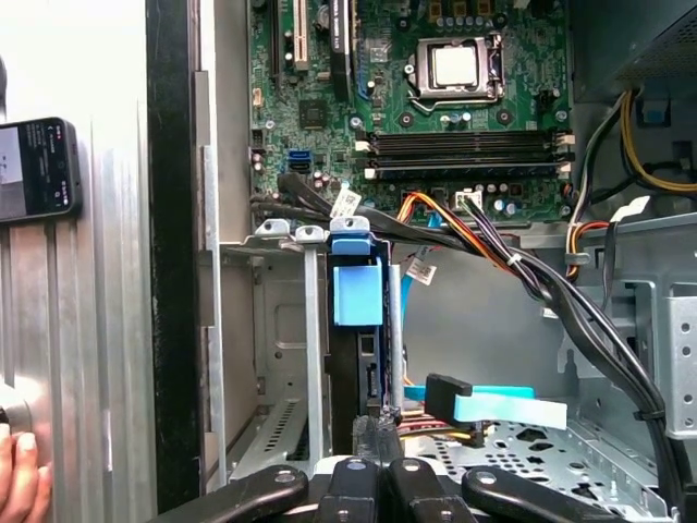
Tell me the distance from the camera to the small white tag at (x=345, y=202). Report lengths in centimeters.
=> The small white tag at (x=345, y=202) is at a depth of 25.7 cm.
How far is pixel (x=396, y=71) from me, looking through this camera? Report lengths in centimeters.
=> Seen from the camera, pixel (x=396, y=71) lies at a depth of 32.9 cm.
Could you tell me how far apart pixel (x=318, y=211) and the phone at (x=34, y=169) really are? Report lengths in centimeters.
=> The distance of pixel (x=318, y=211) from the phone at (x=34, y=169) is about 24.5 cm.
